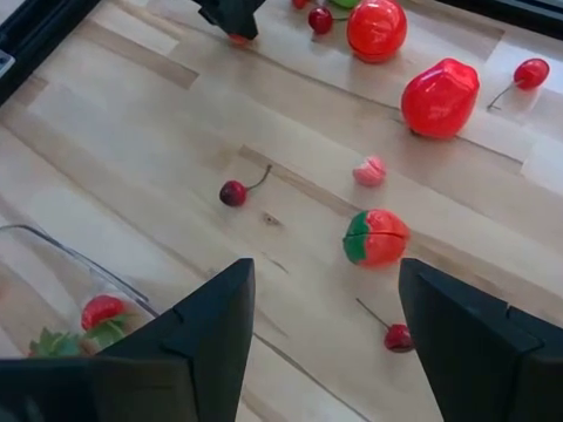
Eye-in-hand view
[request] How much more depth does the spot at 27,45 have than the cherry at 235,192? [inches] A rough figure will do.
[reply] ~6 inches
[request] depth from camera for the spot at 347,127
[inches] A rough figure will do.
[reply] ~14 inches
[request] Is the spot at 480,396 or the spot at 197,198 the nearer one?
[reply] the spot at 480,396
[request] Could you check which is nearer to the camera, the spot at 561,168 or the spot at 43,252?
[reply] the spot at 561,168
